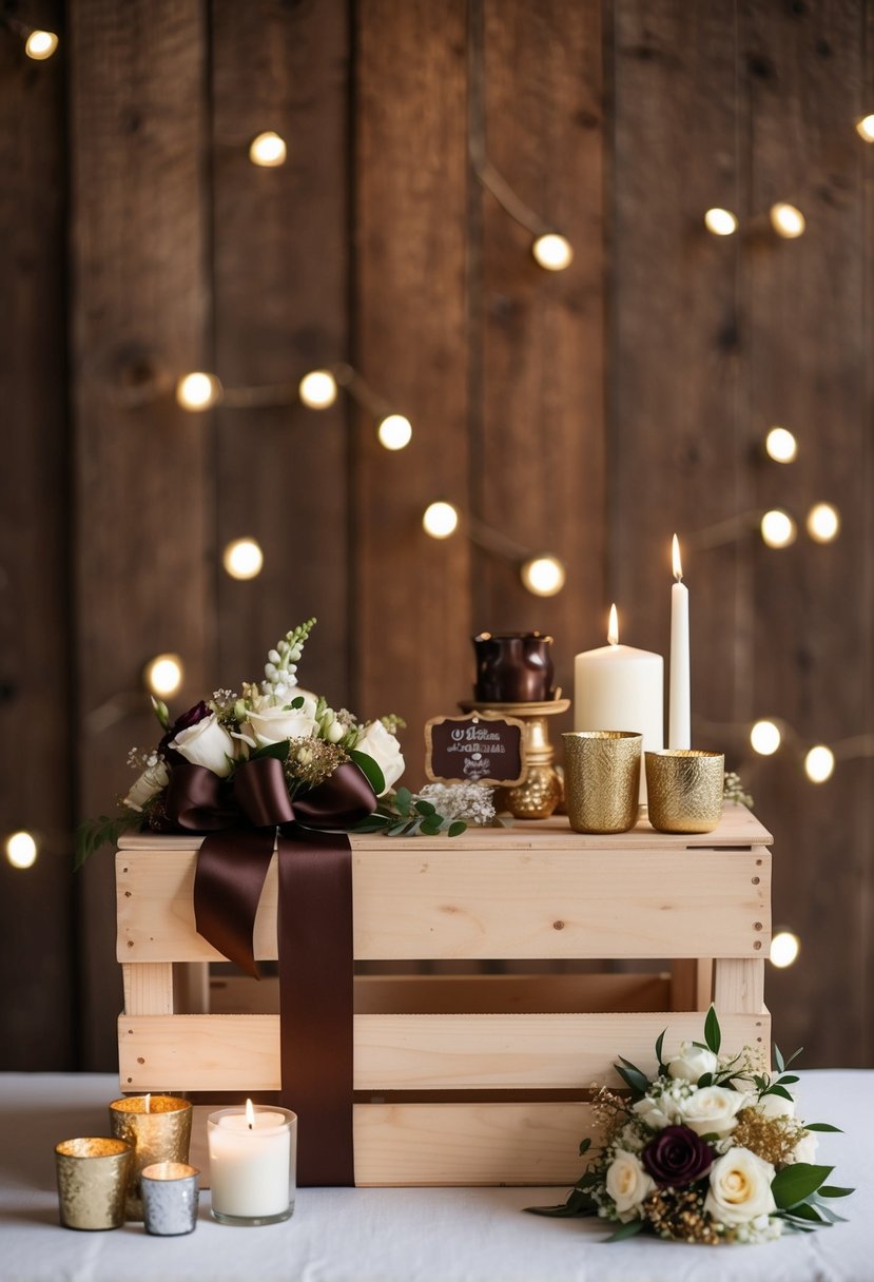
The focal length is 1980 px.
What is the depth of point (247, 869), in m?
1.35
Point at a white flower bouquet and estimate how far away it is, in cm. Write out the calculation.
Position in the image: (703, 1150)
Edge pixels: (581, 1150), (832, 1168)
Apparent span = √((832 − 581)² + (1168 − 1150)²) = 252 px
Real span ≈ 16.7 cm
Depth = focal length × real span / apparent span = 1980 × 16.7 / 252 = 131.2 cm
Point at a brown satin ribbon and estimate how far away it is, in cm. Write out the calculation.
Position in the image: (297, 931)
Edge pixels: (251, 761), (344, 1181)
Apparent span = √((344 − 251)² + (1181 − 761)²) = 430 px
Real span ≈ 29.7 cm
Depth = focal length × real span / apparent span = 1980 × 29.7 / 430 = 136.8 cm
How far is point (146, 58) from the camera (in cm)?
173.7
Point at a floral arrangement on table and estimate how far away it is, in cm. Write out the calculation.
Position in the image: (275, 737)
Edge pixels: (130, 757), (476, 818)
Apparent span = √((476 − 130)² + (818 − 757)²) = 351 px
Real span ≈ 25.2 cm
Depth = focal length × real span / apparent span = 1980 × 25.2 / 351 = 142.2 cm
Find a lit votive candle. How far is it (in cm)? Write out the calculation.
Position in the image: (253, 1164)
Edge pixels: (250, 1100), (251, 1223)
Apparent span = √((251 − 250)² + (1223 − 1100)²) = 123 px
Real span ≈ 8.2 cm
Depth = focal length × real span / apparent span = 1980 × 8.2 / 123 = 132.0 cm
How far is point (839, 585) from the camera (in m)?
1.78
